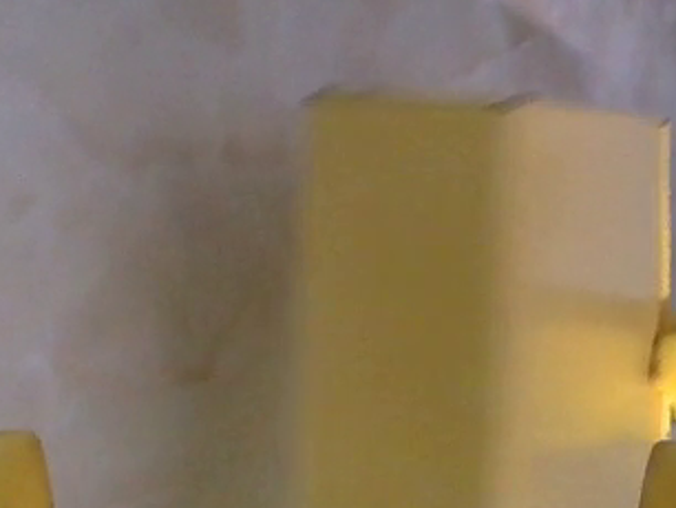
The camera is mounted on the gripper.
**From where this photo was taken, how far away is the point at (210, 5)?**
Looks like 17 cm.

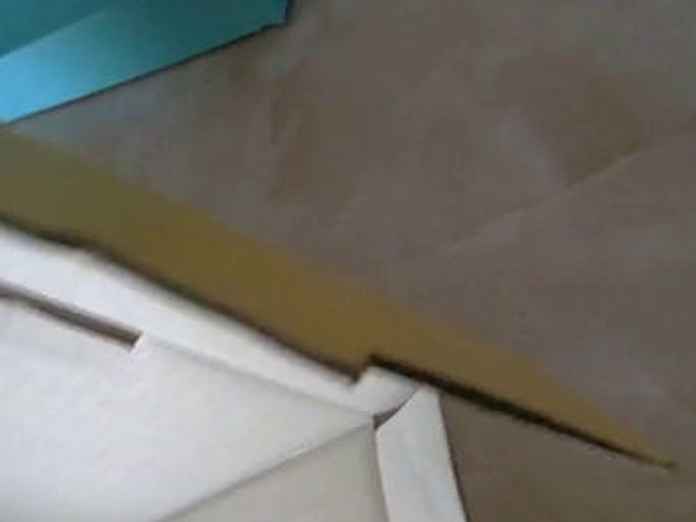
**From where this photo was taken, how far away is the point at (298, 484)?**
Looks like 14 cm.

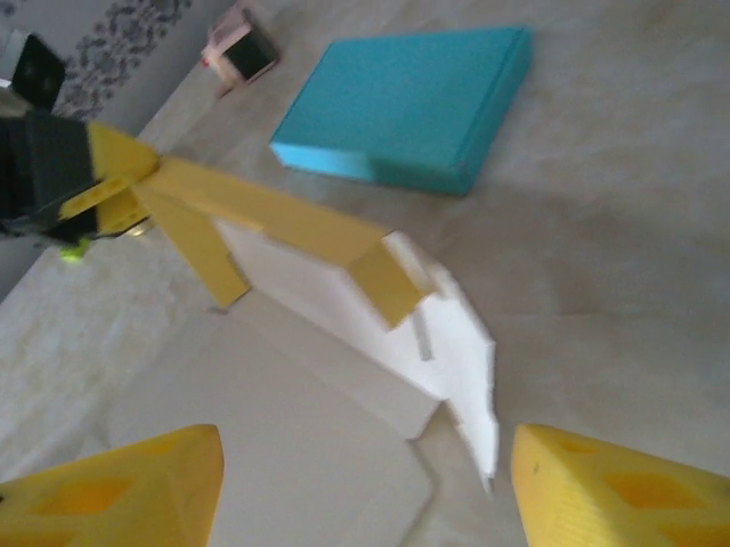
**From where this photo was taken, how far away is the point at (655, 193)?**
Looks like 26 cm.

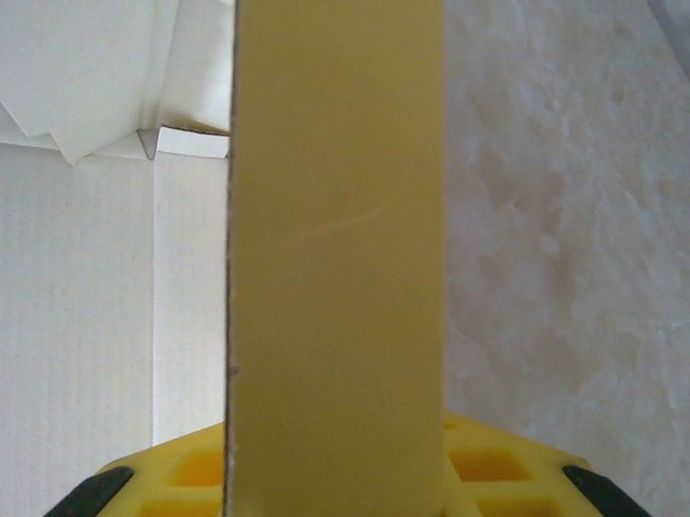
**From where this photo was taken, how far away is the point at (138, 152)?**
Looks like 16 cm.

